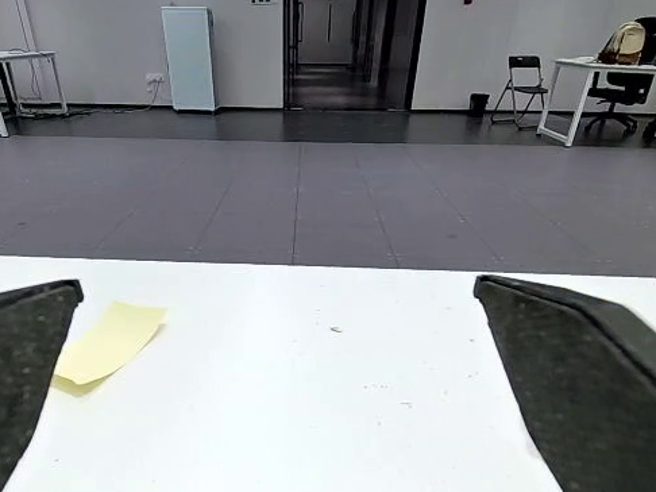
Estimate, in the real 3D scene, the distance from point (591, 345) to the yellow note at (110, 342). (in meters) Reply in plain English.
The direct distance between point (591, 345) and the yellow note at (110, 342) works out to 0.298 m.
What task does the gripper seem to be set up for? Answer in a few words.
Possibly picking up a sticky note
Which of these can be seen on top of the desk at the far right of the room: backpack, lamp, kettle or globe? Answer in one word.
Backpack
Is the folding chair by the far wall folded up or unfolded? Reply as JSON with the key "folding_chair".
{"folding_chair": "unfolded"}
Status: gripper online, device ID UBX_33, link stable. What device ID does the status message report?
UBX_33
